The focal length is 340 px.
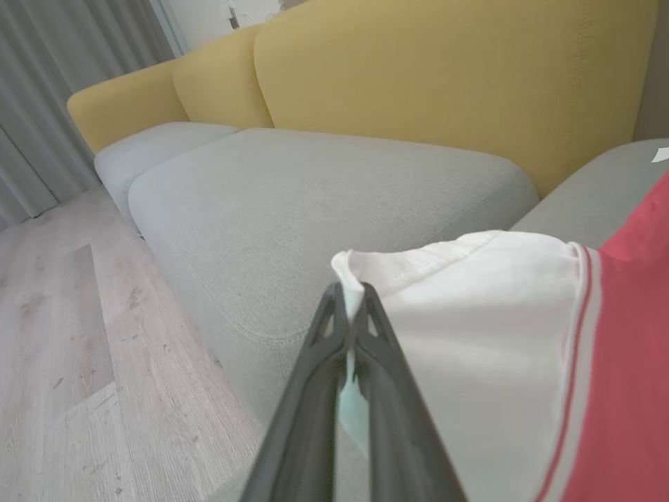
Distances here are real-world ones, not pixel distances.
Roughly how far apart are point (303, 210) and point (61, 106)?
118.33 inches

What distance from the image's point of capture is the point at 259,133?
1170 mm

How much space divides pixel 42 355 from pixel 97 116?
1579 millimetres

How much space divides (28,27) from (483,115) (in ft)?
10.50

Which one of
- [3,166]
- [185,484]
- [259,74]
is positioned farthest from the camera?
[3,166]

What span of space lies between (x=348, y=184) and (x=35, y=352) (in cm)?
119.4

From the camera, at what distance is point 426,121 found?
0.75 m

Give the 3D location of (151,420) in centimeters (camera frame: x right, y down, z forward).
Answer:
(-40.6, 37.7, 74.4)

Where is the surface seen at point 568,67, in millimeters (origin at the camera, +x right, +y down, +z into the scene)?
(356, -281, 503)

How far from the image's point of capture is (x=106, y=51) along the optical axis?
2.65 metres

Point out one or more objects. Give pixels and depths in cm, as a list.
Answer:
- yellow backrest [425,84]: 70.7 cm

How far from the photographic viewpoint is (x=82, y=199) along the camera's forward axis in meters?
2.60

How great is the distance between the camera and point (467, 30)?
588 mm

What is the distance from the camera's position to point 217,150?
1.06 metres

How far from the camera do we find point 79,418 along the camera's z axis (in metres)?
0.80

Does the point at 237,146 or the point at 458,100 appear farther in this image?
the point at 237,146

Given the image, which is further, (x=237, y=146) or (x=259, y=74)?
(x=259, y=74)

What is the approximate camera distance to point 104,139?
2115mm
